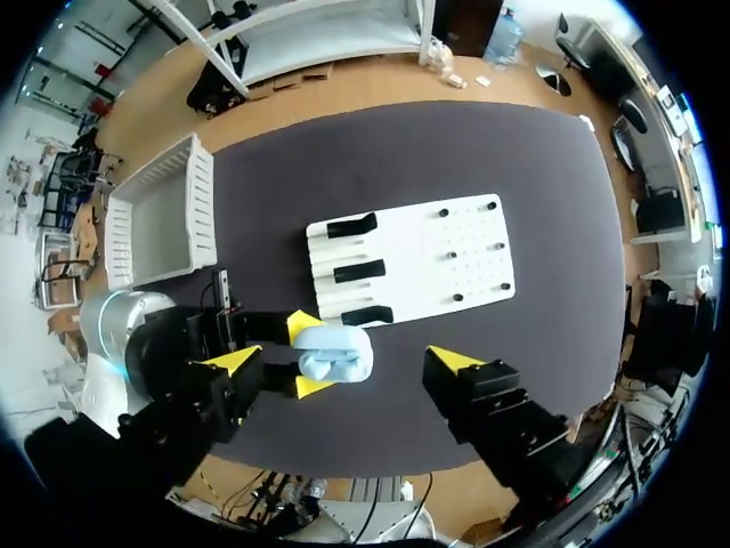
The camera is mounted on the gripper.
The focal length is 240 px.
Grasp planning: width of the white stand board at pixel (427, 282)?
=> 16.0 cm.
